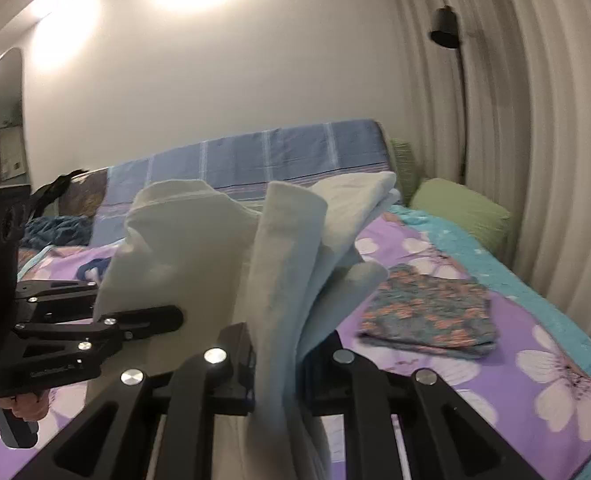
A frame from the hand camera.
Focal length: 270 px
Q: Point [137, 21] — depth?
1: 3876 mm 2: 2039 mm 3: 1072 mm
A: 3: 1072 mm
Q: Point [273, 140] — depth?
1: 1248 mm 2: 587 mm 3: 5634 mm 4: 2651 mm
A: 1: 1248 mm
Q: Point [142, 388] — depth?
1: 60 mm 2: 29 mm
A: 1: 60 mm
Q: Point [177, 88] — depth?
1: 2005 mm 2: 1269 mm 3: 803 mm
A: 2: 1269 mm
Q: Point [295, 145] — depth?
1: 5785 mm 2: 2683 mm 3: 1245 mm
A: 3: 1245 mm
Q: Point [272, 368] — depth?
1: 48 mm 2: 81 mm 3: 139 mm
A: 2: 81 mm
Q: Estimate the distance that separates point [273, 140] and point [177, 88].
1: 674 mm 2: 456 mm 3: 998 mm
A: 1: 674 mm
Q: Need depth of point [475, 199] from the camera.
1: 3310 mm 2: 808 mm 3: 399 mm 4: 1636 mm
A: 2: 808 mm
